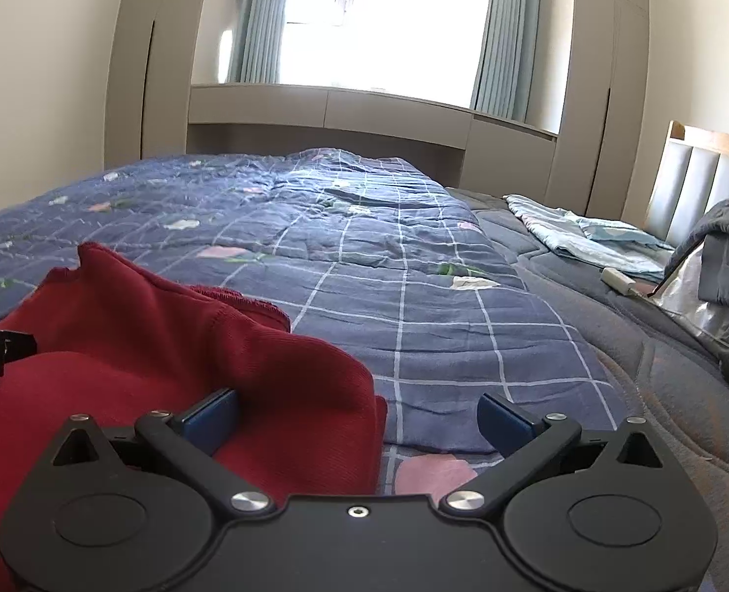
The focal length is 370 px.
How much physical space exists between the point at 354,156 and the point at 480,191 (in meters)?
0.838

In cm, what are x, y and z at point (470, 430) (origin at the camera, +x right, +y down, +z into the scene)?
(5.5, 6.9, 17.5)

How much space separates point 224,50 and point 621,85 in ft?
7.280

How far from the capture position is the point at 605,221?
85.1 centimetres

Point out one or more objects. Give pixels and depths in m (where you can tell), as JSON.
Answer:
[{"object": "quilt", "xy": [403, 283], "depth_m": 0.327}, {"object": "garment", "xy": [157, 351], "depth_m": 0.151}, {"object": "light blue folded cloth", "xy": [585, 240]}]

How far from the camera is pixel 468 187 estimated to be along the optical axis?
1693 mm

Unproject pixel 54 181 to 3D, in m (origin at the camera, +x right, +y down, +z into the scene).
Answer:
(-1.448, -0.551, 1.209)

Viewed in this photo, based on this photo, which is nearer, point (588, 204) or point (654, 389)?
point (654, 389)

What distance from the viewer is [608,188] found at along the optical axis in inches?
64.45

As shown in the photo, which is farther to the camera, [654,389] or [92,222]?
[92,222]

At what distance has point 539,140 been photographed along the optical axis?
1.574 m

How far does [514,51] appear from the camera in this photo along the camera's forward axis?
5.598 ft

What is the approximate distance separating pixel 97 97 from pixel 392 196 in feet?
5.938

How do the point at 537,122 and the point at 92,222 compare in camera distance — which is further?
the point at 537,122

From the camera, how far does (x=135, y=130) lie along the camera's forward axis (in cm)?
151.5

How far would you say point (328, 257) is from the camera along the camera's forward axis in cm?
36.6

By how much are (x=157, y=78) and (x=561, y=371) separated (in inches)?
80.03

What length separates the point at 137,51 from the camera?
1326 millimetres
